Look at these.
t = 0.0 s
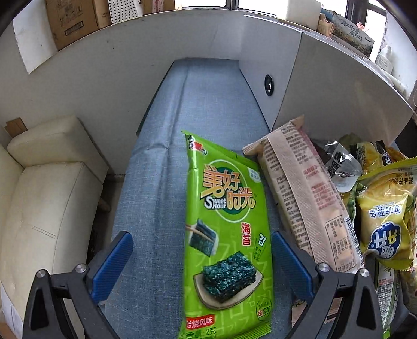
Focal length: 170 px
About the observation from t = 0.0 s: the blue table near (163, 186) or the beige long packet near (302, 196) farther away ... blue table
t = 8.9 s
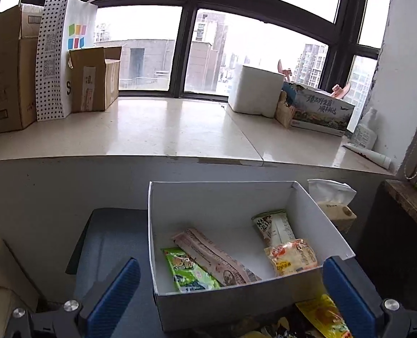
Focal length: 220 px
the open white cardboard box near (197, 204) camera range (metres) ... 0.398
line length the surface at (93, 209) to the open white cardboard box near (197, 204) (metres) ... 0.254
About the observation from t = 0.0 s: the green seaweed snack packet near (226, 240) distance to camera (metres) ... 0.085
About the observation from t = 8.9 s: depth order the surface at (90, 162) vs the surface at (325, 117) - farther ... surface at (325, 117)
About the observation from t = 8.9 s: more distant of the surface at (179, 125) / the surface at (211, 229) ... surface at (179, 125)
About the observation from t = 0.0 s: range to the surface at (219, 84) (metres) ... 0.240
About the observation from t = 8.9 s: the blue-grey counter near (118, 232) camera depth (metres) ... 0.404
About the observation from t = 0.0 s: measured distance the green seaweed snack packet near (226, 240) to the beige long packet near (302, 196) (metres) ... 0.058
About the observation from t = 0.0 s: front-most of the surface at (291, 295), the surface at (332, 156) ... surface at (291, 295)
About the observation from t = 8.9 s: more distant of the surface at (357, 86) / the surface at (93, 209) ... surface at (357, 86)
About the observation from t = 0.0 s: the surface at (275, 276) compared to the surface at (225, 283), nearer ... surface at (225, 283)
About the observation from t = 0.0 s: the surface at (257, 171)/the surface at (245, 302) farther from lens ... surface at (257, 171)
